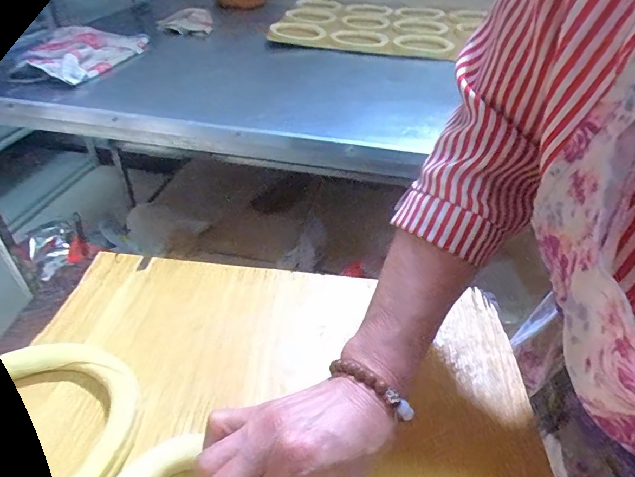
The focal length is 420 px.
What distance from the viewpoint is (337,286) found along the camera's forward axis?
452 millimetres

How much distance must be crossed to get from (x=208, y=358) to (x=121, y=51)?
858 millimetres

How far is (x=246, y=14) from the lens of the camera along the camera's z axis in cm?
131.9

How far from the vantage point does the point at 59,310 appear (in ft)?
1.339

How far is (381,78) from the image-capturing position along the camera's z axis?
0.969 meters

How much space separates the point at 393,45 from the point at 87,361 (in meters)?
1.051

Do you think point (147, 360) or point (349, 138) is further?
point (349, 138)

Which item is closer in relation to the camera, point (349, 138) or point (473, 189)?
point (473, 189)

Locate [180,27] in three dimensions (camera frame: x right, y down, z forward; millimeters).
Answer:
(-358, -549, 1093)

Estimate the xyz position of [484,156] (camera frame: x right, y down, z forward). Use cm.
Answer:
(11.3, -5.6, 28.5)

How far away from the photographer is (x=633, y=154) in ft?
0.508

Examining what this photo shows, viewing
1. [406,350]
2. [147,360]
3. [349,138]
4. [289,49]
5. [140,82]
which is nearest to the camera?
[406,350]

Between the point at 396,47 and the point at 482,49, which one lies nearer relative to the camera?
the point at 482,49

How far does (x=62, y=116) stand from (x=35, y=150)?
126.6 cm

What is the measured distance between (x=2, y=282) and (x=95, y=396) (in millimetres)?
1307

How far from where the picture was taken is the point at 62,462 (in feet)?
1.007

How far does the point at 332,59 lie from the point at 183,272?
2.583ft

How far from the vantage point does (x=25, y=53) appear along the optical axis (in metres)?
0.793

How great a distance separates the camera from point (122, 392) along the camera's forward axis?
1.102ft

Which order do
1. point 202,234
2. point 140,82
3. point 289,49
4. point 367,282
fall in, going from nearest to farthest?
point 367,282
point 140,82
point 289,49
point 202,234

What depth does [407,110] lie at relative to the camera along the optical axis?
31.02 inches

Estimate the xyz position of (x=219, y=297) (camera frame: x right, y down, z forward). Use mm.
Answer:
(-100, 61, 430)

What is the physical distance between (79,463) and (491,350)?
13.92 inches
